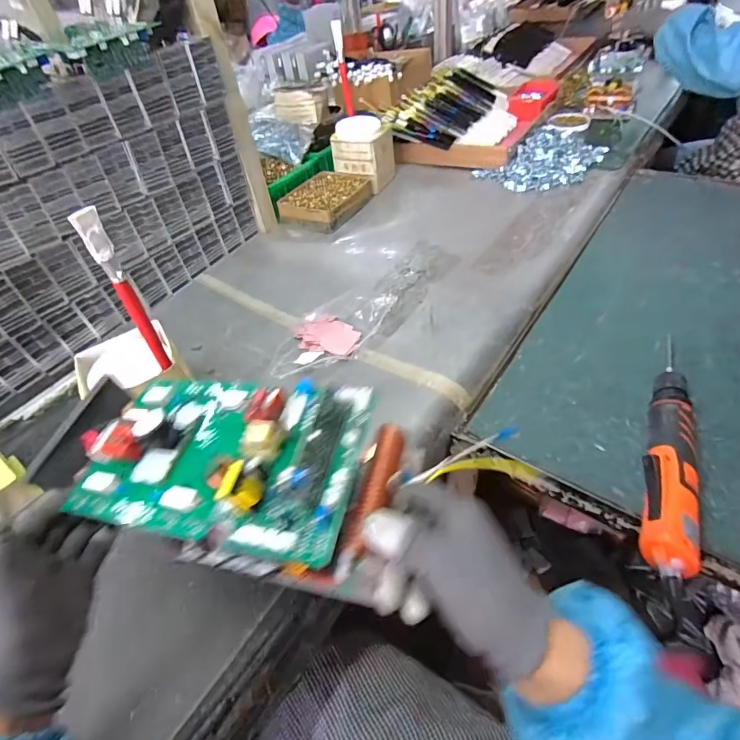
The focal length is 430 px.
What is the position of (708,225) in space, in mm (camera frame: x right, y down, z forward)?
(619, -265, 785)

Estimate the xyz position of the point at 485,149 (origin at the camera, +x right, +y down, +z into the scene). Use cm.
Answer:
(27.3, -52.2, 101.6)

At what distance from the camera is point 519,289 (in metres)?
0.685

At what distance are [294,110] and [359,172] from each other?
24.7 cm

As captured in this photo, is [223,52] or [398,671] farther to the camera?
[223,52]

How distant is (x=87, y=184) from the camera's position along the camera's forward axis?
63.3 centimetres

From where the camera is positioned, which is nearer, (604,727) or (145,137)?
(604,727)

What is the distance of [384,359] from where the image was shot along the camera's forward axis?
60.6 cm

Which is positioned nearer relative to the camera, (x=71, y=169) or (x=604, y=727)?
(x=604, y=727)

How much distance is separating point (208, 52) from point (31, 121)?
0.283m

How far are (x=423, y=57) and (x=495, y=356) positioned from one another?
1051 mm

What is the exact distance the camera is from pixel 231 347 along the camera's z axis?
677 millimetres

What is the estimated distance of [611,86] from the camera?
1231mm

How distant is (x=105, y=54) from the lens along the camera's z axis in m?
0.567

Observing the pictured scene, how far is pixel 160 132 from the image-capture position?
0.687 m

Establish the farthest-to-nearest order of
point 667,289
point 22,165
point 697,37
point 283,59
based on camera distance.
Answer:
1. point 283,59
2. point 697,37
3. point 667,289
4. point 22,165

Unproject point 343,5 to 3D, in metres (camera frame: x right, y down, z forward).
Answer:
(-0.098, -1.338, 1.573)

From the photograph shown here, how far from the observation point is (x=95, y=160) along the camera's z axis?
0.631 meters

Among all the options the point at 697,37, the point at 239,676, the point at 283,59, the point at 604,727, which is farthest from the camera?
the point at 283,59

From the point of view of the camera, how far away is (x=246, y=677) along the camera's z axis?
14.54 inches

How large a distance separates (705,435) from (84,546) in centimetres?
61.9

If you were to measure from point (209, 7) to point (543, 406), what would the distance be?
79.1 cm

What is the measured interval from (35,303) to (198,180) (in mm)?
334
